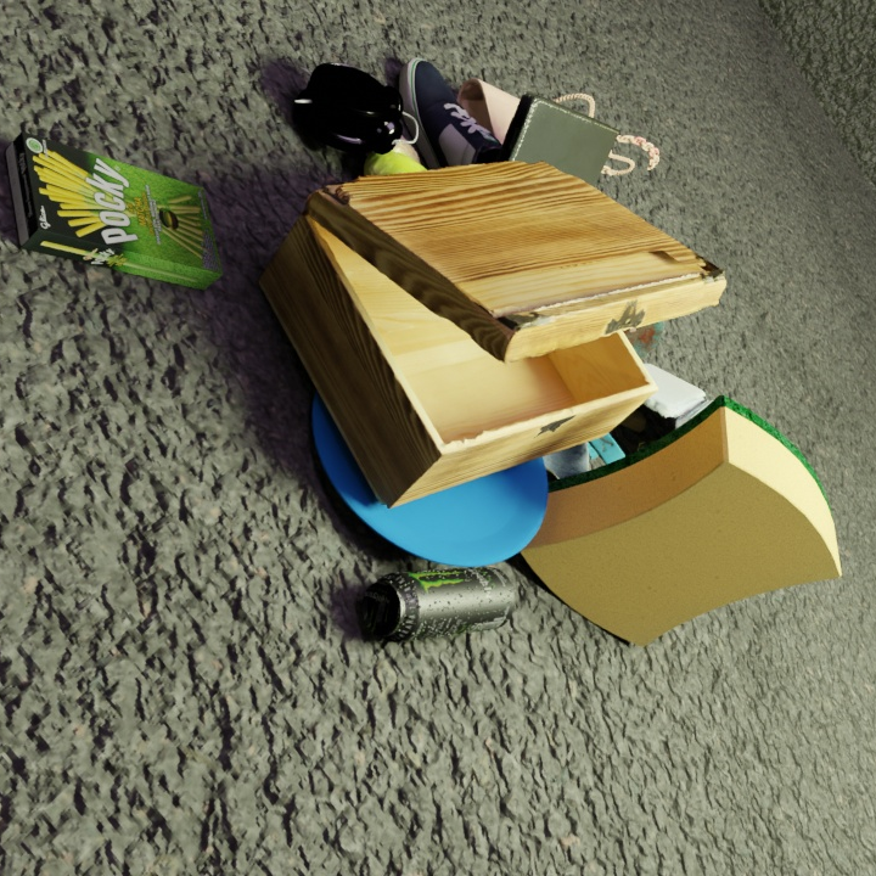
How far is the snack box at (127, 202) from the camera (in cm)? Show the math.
Edges: (11, 187), (214, 236)
Real size ~ 15.3 cm
Size in the image = sqrt((214 - 11)**2 + (236 - 187)**2) = 209 px
Focal length ~ 1120 px
Distance from the camera = focal length * real size / size in the image = 1120 * 15.3 / 209 = 82.0 cm
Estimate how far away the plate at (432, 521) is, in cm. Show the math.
Edges: (314, 448), (545, 512)
Real size ~ 20.5 cm
Size in the image = sqrt((545 - 314)**2 + (512 - 448)**2) = 240 px
Distance from the camera = focal length * real size / size in the image = 1120 * 20.5 / 240 = 95.7 cm
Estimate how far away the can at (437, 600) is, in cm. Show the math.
Edges: (357, 612), (517, 593)
Real size ~ 12.8 cm
Size in the image = sqrt((517 - 357)**2 + (612 - 593)**2) = 161 px
Distance from the camera = focal length * real size / size in the image = 1120 * 12.8 / 161 = 89.0 cm
